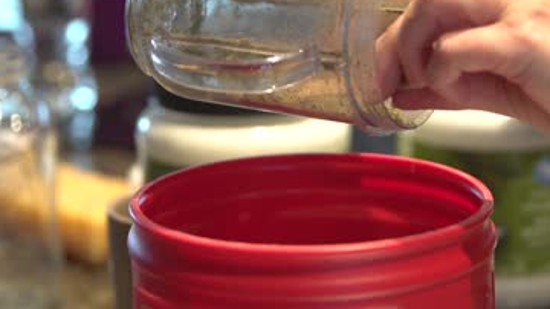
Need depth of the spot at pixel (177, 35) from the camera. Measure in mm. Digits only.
695
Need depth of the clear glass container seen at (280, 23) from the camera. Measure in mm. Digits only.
668
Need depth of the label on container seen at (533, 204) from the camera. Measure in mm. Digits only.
888
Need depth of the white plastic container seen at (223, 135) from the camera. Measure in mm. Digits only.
866
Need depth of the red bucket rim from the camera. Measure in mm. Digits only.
588
